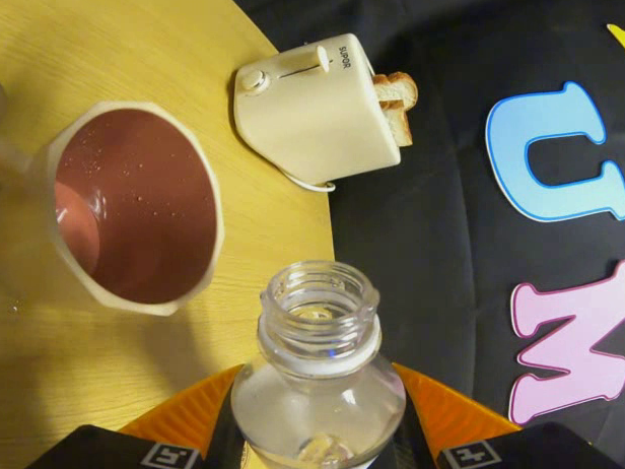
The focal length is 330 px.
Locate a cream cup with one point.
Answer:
[113,209]

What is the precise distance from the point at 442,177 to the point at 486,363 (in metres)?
0.43

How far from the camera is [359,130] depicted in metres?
0.35

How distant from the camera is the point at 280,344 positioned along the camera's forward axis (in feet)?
0.29

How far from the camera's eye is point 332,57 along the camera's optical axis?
305 millimetres

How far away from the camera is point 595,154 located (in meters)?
0.48

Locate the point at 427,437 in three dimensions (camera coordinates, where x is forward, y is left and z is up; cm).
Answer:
(8.0, -3.5, -7.2)

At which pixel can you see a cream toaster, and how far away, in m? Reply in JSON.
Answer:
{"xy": [316, 112], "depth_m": 0.320}

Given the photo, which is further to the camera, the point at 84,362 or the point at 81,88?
the point at 81,88

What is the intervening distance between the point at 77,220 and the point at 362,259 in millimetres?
537

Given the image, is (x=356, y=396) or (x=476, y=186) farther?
(x=476, y=186)

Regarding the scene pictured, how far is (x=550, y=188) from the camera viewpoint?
51.7 cm

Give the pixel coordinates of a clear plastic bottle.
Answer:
(319, 381)

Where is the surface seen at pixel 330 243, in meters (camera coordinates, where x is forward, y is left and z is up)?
(0.620, -0.033, -0.019)

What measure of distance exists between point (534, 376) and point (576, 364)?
10.1cm

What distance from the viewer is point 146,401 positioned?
183mm

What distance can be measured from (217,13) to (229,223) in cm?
36.9

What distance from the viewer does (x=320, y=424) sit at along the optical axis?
0.299ft

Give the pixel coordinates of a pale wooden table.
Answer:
(72, 5)

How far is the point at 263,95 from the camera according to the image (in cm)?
32.9
